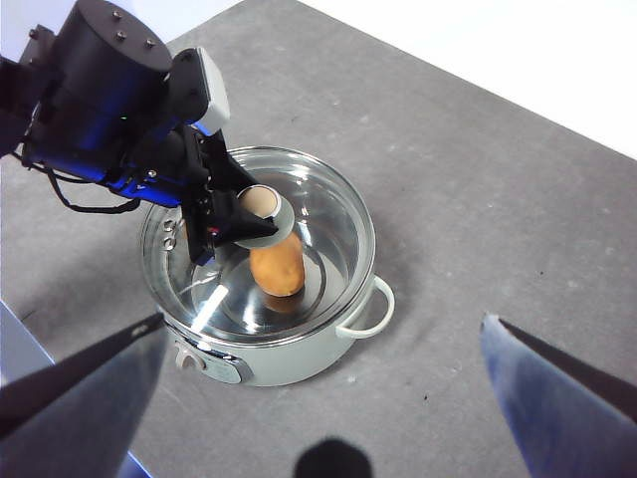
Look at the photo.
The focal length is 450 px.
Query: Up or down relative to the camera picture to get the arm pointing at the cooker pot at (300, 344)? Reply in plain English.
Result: The answer is down.
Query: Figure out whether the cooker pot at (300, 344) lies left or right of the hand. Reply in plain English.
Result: It's left for the cooker pot at (300, 344).
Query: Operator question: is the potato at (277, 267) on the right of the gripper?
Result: No.
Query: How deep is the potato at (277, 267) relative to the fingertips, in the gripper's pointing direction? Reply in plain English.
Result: Roughly 33.3 cm.
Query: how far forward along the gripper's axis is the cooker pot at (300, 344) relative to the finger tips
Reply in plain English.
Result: Roughly 24.2 cm ahead of the tips.
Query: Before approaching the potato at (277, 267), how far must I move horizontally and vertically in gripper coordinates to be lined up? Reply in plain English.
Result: Move 5.3 cm to the left and 13.7 cm down.
